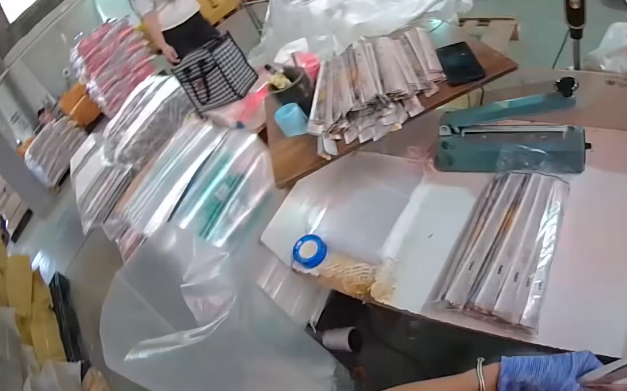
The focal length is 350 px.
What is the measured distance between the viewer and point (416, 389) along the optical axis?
0.332 meters

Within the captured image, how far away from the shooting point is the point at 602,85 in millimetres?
511

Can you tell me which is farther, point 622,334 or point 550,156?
point 550,156

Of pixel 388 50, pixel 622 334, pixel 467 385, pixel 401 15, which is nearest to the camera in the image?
pixel 467 385

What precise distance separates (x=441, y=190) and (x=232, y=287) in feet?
1.458

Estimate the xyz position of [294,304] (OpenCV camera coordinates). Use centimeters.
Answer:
(-5.7, 27.8, 87.6)

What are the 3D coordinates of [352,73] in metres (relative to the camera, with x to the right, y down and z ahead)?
(0.079, -0.272, 0.744)

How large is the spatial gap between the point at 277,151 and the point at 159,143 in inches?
50.88

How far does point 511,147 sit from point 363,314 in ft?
2.377

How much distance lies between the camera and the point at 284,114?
767 millimetres

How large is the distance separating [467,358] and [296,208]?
656mm

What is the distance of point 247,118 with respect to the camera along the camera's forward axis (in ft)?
4.188

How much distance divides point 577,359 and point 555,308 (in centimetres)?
18.0

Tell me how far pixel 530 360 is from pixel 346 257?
1.462ft

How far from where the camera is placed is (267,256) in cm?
99.4

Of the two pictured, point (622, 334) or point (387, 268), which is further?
point (387, 268)

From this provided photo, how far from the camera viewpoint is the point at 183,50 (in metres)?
2.192

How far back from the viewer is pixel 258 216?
1.121 m

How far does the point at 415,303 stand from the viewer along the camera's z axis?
0.572m

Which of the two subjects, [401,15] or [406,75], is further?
[401,15]

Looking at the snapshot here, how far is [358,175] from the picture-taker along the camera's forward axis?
0.803 metres

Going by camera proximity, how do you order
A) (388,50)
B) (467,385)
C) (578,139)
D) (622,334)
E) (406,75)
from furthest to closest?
(388,50)
(406,75)
(578,139)
(622,334)
(467,385)

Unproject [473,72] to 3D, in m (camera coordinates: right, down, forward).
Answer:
(0.317, -0.252, 0.626)
